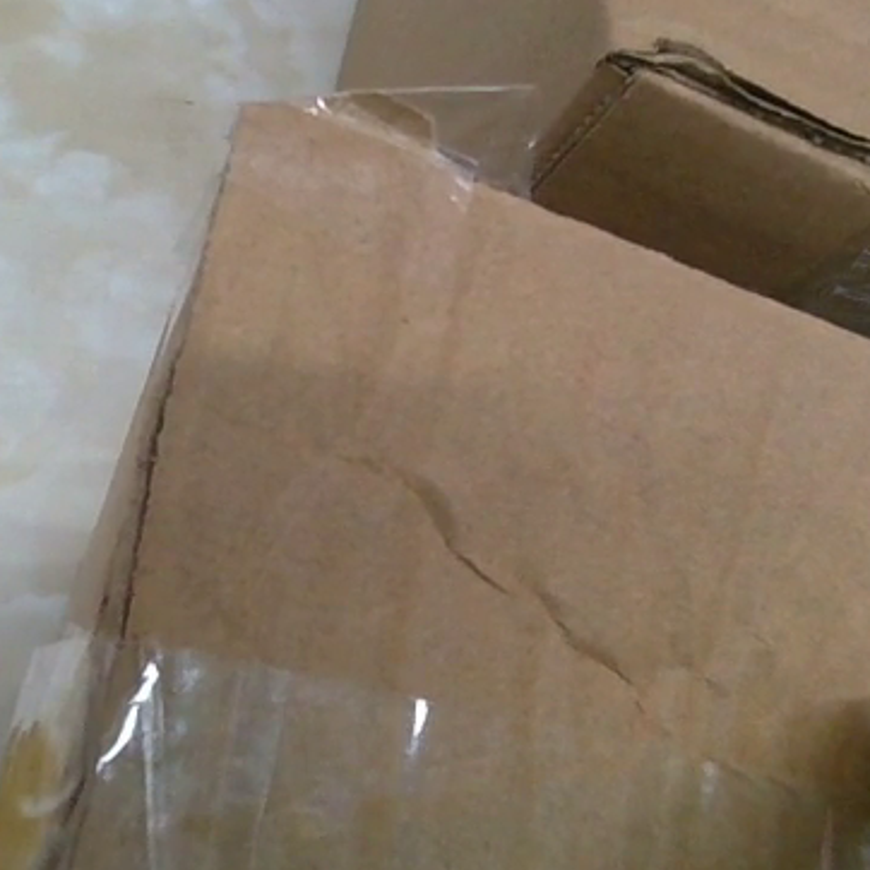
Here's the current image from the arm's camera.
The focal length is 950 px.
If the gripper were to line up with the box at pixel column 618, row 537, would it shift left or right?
right

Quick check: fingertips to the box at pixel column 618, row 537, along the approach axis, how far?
0.006 m

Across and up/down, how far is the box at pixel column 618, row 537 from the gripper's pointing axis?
right by 0.019 m, up by 0.021 m

